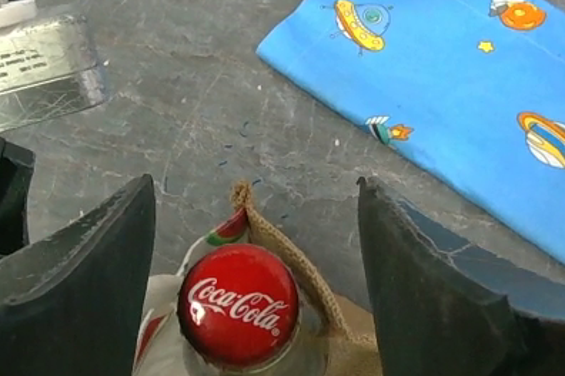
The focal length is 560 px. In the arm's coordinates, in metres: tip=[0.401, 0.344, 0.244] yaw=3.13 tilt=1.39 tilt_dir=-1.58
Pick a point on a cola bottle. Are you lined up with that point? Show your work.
Cola bottle: at (238, 314)
Spot straight below the gripper: (265, 329)
Gap right in the image ≈ -0.004 m
Gap up in the image ≈ -0.032 m (as if seen from straight overhead; perspective puts the point's pixel above the landing spot)
Image right, in the arm's axes = (cos(yaw), sin(yaw)) = (cos(3.13), sin(3.13)) = (-1.000, 0.012)
Image up, in the arm's axes = (-sin(yaw), cos(yaw)) = (-0.012, -1.000)
Move = gap right × image right + gap up × image up = -0.004 × (-1.000, 0.012) + (-0.032) × (-0.012, -1.000) = (0.004, 0.032) m
New position = tip + move = (0.401, 0.344) + (0.004, 0.032) = (0.405, 0.376) m
Length of the move = √(0.004² + 0.032²) = 0.032 m
Lined up (within 0.02 m)? 0.032 ≥ 0.02, so no
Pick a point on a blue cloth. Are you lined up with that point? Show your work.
Blue cloth: at (491, 116)
Spot straight below the gripper: (265, 329)
Gap right in the image ≈ 0.162 m
Gap up in the image ≈ 0.142 m
Image right, in the arm's axes = (cos(yaw), sin(yaw)) = (cos(3.13), sin(3.13)) = (-1.000, 0.012)
Image up, in the arm's axes = (-sin(yaw), cos(yaw)) = (-0.012, -1.000)
Move = gap right × image right + gap up × image up = 0.162 × (-1.000, 0.012) + 0.142 × (-0.012, -1.000) = (-0.164, -0.140) m
New position = tip + move = (0.401, 0.344) + (-0.164, -0.140) = (0.237, 0.204) m
Length of the move = √((-0.164)² + (-0.140)²) = 0.216 m
Lined up (within 0.02 m)? 0.216 ≥ 0.02, so no
